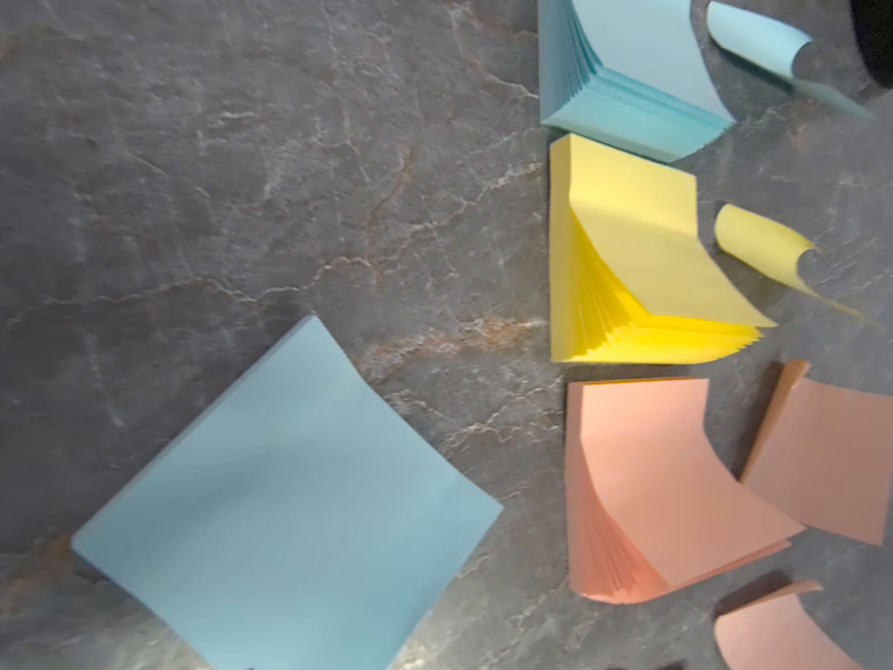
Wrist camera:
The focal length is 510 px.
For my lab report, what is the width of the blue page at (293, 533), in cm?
8cm
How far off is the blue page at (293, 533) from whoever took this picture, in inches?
5in
